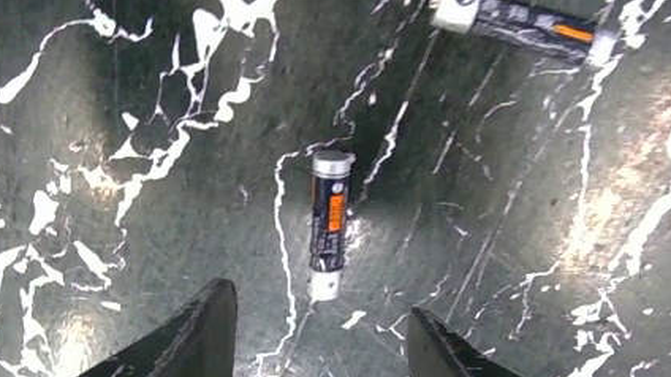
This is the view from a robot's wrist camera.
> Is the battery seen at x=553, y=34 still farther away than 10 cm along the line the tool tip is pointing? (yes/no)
No
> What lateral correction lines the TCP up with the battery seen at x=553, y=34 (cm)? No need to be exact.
Right: 5 cm
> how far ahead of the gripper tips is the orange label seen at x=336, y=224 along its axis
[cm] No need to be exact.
About 3 cm
